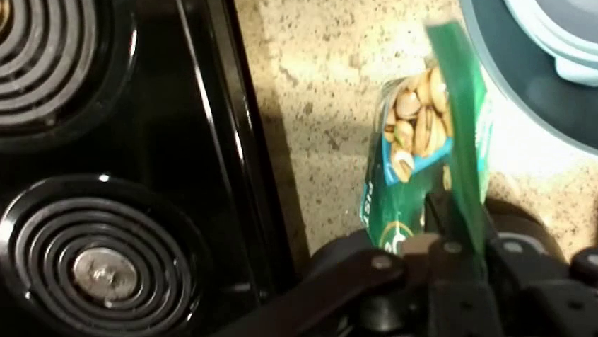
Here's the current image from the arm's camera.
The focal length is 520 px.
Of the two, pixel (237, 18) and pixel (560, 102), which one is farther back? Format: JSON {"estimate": "pixel (237, 18)"}
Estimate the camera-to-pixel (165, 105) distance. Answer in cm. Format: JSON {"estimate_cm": 39.8}
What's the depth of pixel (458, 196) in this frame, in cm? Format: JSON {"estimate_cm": 14.3}
